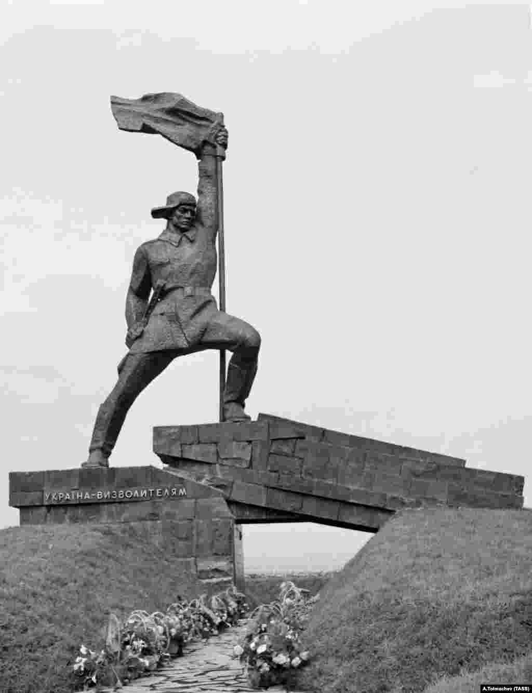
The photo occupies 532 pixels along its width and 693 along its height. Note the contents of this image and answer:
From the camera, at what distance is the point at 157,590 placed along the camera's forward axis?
493 inches

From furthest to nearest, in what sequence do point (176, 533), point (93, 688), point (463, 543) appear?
1. point (176, 533)
2. point (463, 543)
3. point (93, 688)

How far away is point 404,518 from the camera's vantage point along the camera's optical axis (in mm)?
13438

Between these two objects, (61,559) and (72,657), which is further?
(61,559)

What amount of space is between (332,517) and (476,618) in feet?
21.0

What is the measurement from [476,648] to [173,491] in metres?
7.12

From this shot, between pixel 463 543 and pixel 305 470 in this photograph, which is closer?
pixel 463 543

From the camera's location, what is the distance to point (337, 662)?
818 cm

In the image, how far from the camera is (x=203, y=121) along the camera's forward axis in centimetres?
1580

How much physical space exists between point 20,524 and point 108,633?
19.7 ft

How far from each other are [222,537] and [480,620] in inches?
252

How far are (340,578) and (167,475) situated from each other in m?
3.42

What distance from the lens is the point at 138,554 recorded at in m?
13.4

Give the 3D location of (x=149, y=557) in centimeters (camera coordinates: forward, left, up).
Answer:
(1355, 158, -286)

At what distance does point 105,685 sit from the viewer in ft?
29.4

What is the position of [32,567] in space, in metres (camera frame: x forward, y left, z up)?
(11.16, 2.61, -2.46)

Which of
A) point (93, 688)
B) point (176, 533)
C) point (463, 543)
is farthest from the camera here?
point (176, 533)

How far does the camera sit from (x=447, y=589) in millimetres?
8680

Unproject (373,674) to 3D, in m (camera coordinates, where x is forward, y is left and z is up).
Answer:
(7.80, -0.84, -2.56)

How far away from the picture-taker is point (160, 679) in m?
9.07

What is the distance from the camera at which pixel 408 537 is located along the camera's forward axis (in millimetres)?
11695

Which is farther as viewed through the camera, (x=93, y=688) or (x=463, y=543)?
(x=463, y=543)

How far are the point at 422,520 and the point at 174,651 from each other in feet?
13.3
